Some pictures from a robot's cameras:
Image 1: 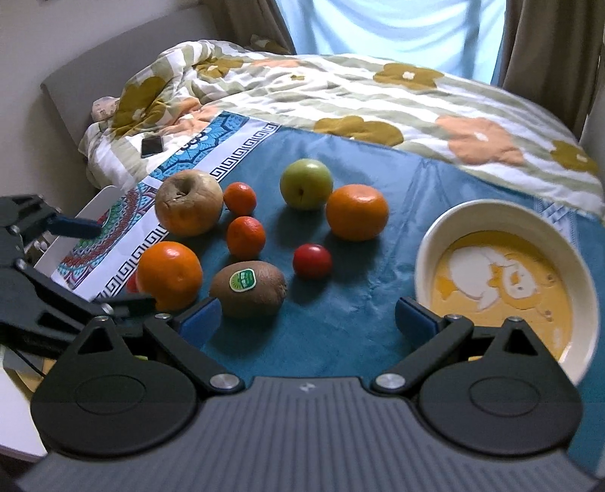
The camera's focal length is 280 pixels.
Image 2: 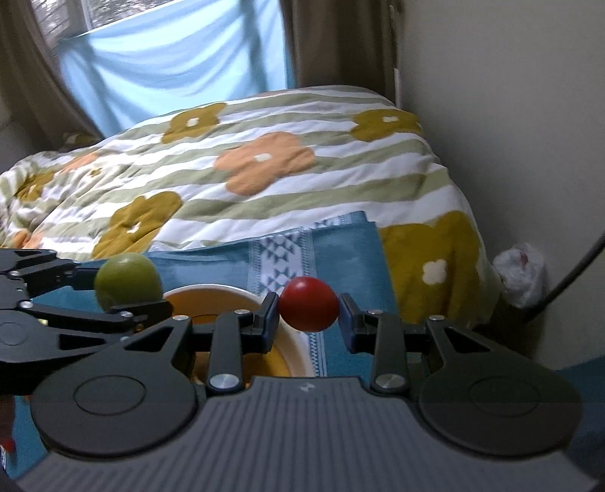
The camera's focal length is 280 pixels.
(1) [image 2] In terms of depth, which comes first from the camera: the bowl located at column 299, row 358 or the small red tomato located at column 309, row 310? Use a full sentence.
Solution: Of the bowl located at column 299, row 358 and the small red tomato located at column 309, row 310, the shallower in depth is the small red tomato.
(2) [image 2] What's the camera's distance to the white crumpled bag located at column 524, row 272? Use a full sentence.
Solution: The white crumpled bag located at column 524, row 272 is at a depth of 51.7 cm.
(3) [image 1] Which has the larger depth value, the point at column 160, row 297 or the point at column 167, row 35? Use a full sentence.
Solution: Of the two, the point at column 160, row 297 and the point at column 167, row 35, the farther is the point at column 167, row 35.
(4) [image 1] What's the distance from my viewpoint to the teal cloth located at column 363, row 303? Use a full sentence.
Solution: The range from the camera to the teal cloth located at column 363, row 303 is 22.5 cm.
